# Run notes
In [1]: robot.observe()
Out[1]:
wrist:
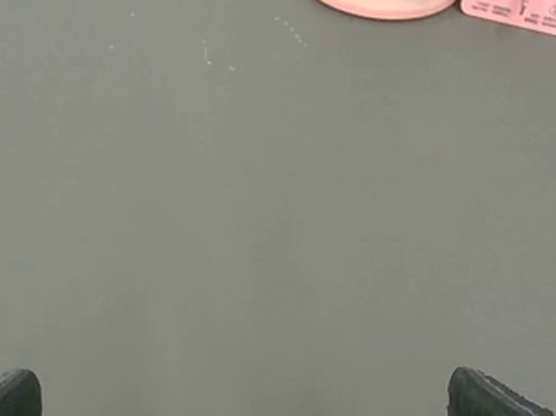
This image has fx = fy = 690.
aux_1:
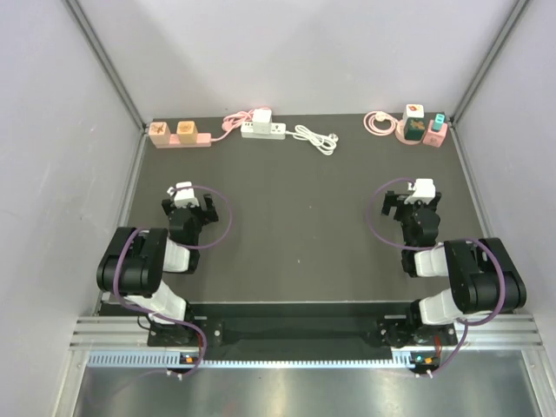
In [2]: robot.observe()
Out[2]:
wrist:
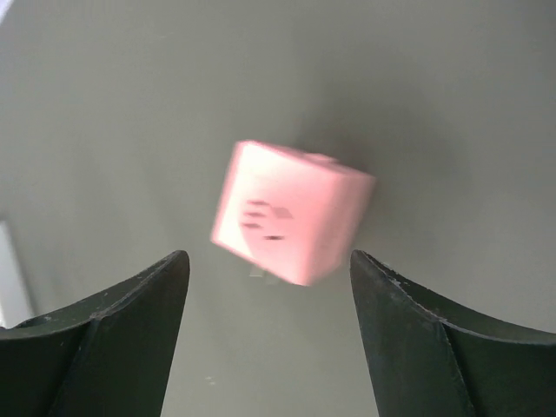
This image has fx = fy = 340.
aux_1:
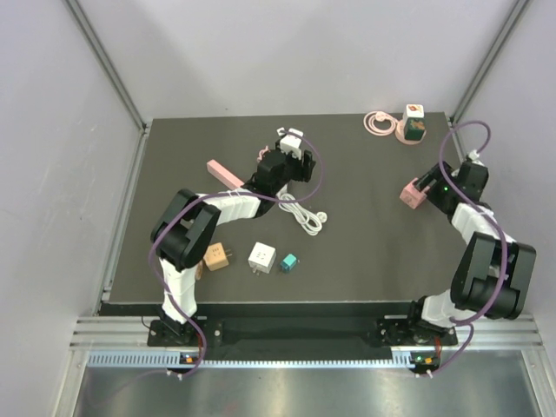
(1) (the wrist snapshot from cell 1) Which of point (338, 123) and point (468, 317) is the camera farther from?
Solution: Point (338, 123)
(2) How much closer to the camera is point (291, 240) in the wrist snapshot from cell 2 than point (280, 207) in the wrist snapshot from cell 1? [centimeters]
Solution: 12.9 centimeters
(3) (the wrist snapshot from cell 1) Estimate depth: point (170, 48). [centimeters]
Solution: 36.4 centimeters
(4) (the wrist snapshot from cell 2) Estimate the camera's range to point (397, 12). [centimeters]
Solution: 19.3 centimeters
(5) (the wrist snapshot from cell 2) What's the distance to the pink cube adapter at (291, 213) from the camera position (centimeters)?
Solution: 16.6 centimeters
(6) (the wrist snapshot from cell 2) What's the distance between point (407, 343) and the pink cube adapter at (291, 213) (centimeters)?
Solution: 9.0 centimeters
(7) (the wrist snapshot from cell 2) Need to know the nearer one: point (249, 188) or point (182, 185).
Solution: Point (249, 188)
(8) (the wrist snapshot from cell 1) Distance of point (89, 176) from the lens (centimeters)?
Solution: 30.1 centimeters
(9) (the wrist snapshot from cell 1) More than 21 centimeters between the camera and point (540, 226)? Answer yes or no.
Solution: Yes
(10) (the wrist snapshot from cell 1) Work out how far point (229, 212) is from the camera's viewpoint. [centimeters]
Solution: 29.3 centimeters
